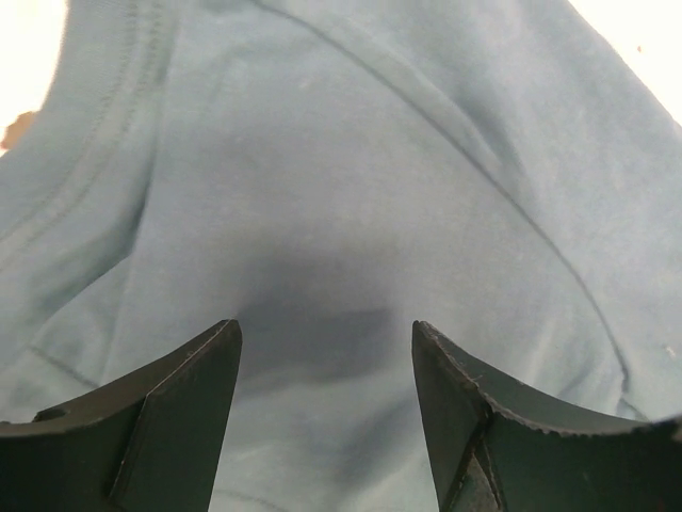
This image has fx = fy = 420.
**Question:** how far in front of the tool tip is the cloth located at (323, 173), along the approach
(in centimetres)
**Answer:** 5.0

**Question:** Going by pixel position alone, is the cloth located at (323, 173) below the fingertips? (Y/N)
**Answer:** N

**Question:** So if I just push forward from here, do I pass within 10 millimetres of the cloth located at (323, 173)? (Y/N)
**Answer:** N

